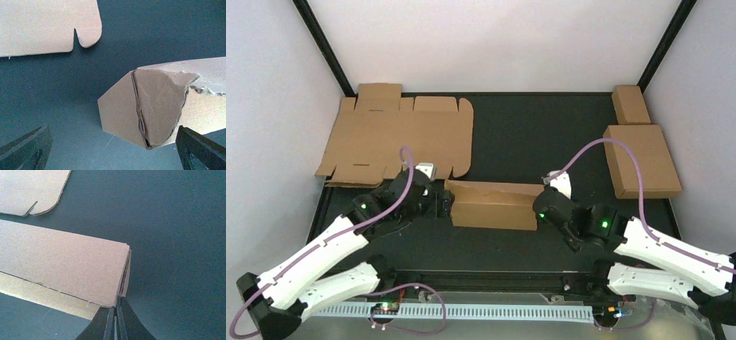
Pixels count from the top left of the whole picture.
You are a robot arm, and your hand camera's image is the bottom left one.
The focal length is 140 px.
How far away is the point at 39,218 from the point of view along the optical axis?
360mm

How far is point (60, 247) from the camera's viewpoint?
4.40 inches

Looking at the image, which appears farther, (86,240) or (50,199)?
(50,199)

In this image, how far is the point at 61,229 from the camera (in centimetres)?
34.2

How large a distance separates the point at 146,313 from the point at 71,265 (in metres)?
0.214

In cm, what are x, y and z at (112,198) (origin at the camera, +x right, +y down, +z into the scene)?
(0.2, -14.8, 35.8)

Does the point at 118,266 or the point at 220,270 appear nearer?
the point at 118,266

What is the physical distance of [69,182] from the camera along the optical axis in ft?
1.284

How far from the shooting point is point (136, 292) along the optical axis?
27.6cm

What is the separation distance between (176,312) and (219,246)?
0.561ft

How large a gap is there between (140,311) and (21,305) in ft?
0.813

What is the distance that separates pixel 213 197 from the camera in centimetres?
33.2

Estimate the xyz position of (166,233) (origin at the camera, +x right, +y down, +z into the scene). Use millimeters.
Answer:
(125, -49, 312)

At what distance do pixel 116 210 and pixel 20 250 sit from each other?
0.271 meters

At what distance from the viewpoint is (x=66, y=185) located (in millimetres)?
390

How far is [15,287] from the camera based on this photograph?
0.103m

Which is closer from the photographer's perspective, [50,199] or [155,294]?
[155,294]
